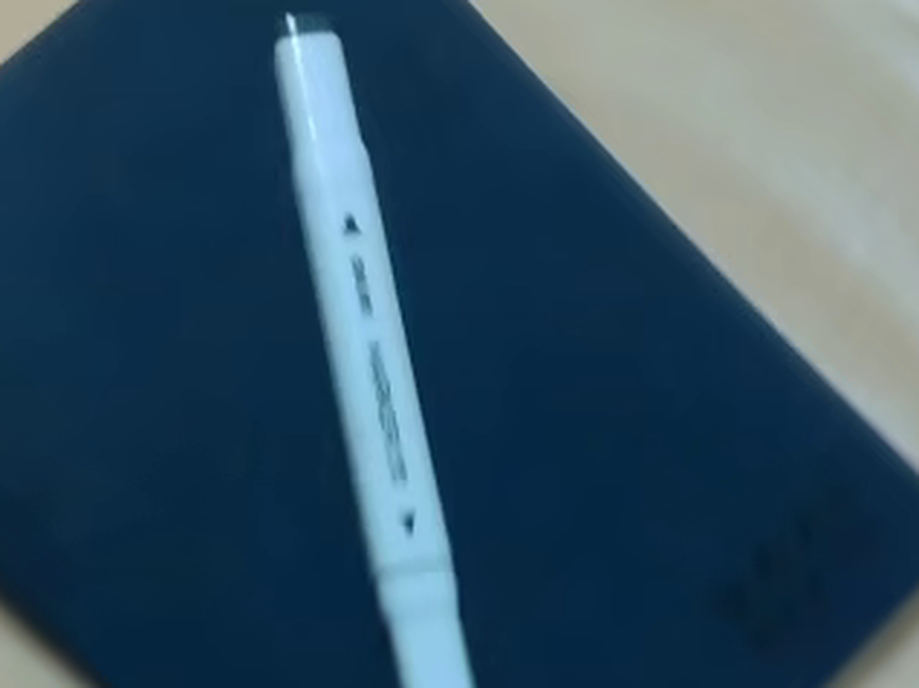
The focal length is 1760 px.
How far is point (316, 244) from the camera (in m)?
0.346
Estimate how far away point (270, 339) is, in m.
0.354
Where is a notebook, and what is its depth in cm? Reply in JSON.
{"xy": [50, 325], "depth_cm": 34.7}
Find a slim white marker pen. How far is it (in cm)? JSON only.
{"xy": [385, 440], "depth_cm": 34.0}
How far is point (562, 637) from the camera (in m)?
0.359
